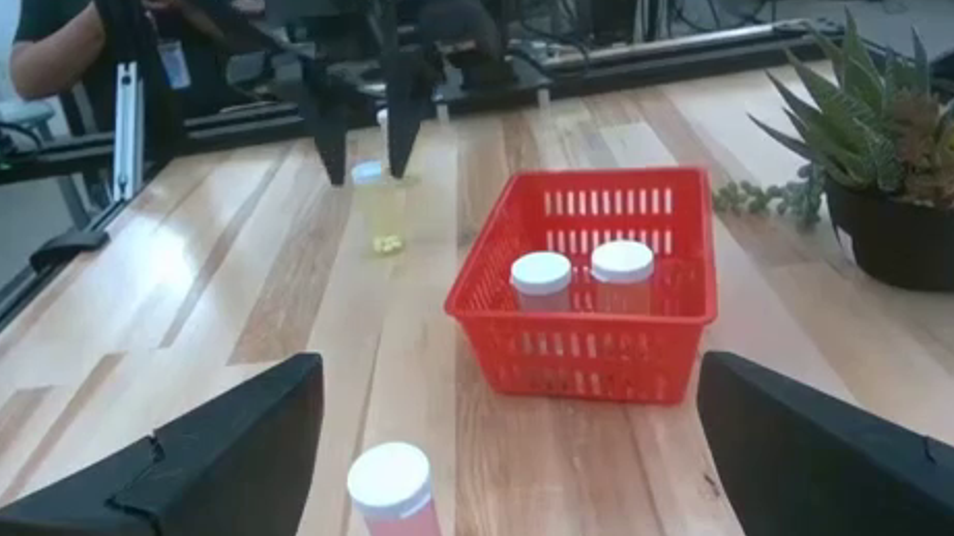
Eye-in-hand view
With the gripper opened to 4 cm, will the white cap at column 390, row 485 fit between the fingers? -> yes
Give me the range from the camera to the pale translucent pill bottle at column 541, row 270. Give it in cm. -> Maybe 29.5 cm.
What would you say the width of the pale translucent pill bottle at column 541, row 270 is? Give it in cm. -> I'd say 2.5 cm.
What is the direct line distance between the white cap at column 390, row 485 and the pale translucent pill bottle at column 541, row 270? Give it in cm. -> My estimate is 12.5 cm.
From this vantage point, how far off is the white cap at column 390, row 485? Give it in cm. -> I'd estimate 20.6 cm.
